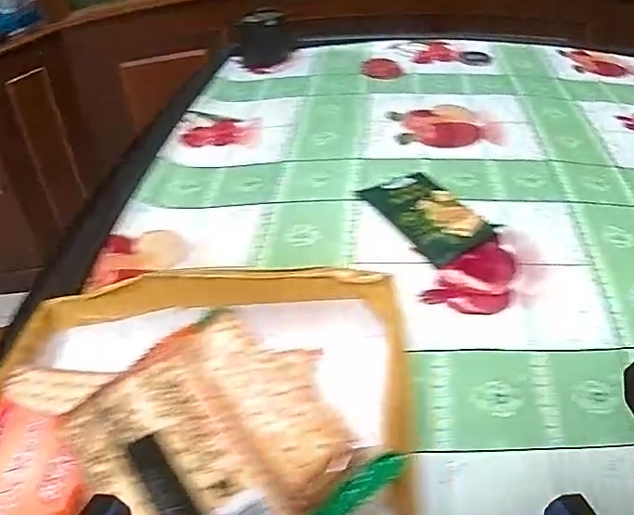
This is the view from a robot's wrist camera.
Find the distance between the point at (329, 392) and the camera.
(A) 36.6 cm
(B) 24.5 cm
B
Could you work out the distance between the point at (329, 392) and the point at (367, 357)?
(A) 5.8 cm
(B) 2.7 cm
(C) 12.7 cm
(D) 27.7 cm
B
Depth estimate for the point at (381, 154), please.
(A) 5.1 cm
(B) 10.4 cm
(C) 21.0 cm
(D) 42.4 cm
D
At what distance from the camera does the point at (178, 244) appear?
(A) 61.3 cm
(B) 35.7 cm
B
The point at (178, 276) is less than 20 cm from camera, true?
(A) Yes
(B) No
B
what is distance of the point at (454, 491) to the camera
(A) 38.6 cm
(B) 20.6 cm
B
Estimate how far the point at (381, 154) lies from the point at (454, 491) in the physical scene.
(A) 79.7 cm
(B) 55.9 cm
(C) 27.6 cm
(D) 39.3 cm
C
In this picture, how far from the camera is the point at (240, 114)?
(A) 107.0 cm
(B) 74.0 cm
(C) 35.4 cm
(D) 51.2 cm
D
